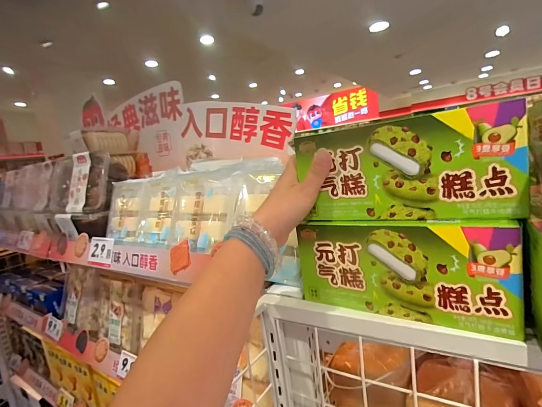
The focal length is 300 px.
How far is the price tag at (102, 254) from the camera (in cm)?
65.1
